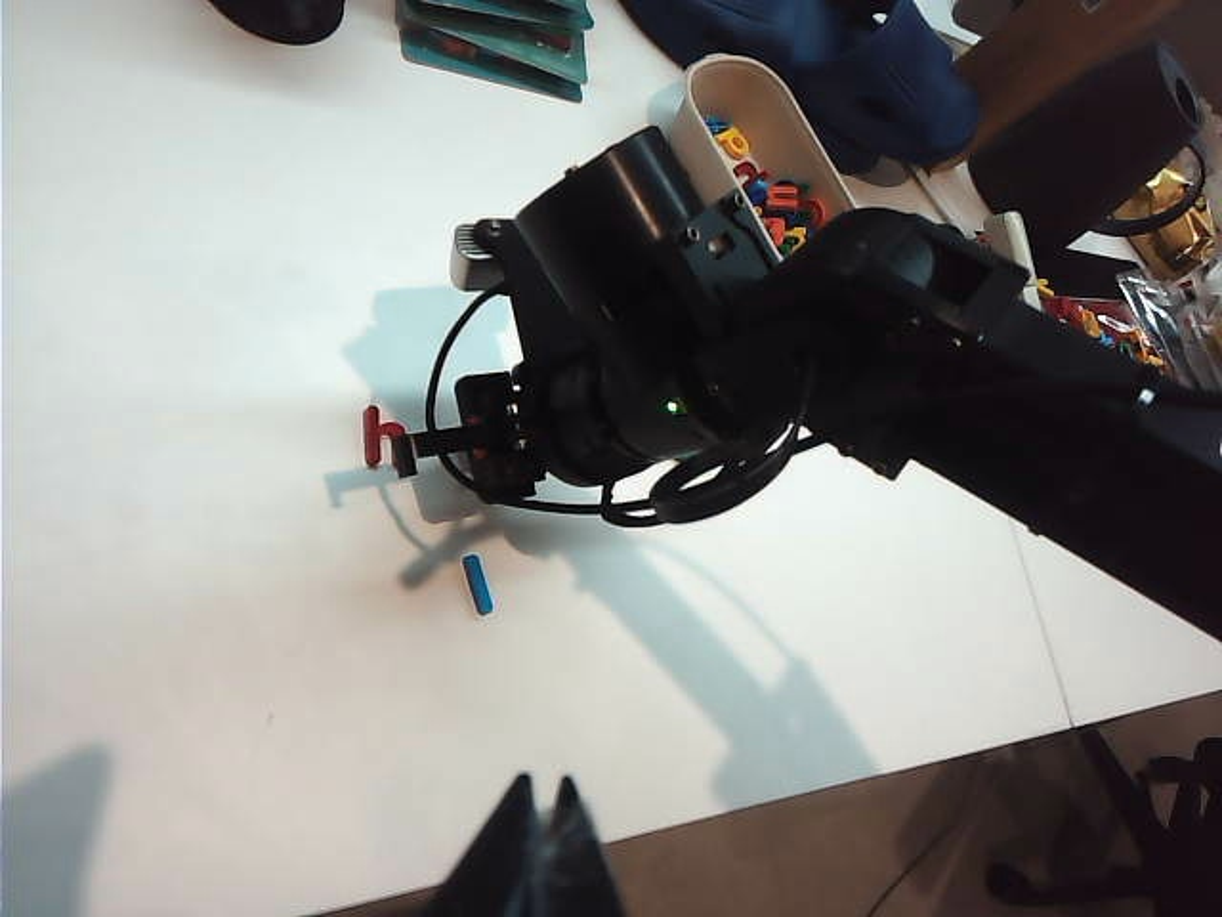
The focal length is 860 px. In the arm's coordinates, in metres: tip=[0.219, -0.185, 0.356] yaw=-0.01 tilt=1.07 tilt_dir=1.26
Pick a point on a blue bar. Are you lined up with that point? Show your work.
Blue bar: at (476, 583)
Spot straight below the gripper: (202, 885)
Offset right in the image ≈ 0.097 m
Offset up in the image ≈ 0.144 m
Image right, in the arm's axes = (cos(yaw), sin(yaw)) = (cos(-0.01), sin(-0.01)) = (1.000, -0.010)
Image up, in the arm's axes = (-sin(yaw), cos(yaw)) = (0.010, 1.000)
Move = offset right · image right + offset up · image up = 0.097 · (1.000, -0.010) + 0.144 · (0.010, 1.000) = (0.098, 0.143) m
New position = tip + move = (0.219, -0.185) + (0.098, 0.143) = (0.317, -0.042) m
Length of the move = √(0.098² + 0.143²) = 0.173 m
Lined up (within 0.02 m)? 0.173 ≥ 0.02, so no
